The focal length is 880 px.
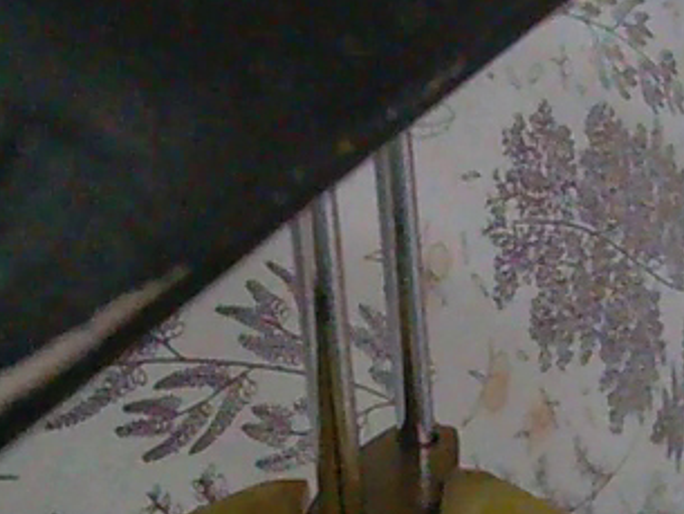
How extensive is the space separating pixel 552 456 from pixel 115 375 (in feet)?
0.514

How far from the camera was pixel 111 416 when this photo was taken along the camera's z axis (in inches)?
5.21

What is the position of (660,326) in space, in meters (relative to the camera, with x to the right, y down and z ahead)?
(0.115, 0.025, 0.315)

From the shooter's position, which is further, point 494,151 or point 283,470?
point 494,151

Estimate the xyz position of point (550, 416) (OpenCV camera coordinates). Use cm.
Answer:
(5.9, 4.5, 24.9)

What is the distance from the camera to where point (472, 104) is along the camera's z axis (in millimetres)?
206

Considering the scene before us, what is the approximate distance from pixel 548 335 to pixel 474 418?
4.2 centimetres

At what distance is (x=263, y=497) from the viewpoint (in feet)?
0.287

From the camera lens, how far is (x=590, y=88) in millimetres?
259

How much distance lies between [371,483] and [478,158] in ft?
0.452

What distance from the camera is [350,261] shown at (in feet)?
0.573

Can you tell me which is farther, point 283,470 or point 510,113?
point 510,113

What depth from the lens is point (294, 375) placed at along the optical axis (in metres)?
0.164

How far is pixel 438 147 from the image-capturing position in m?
0.196

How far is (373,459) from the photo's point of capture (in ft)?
0.287

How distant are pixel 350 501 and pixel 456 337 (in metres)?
0.131

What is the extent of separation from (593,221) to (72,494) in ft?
0.607

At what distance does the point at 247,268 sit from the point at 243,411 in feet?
0.082

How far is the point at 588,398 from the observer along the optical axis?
0.270m

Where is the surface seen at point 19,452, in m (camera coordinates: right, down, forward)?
(-0.044, 0.026, 0.121)
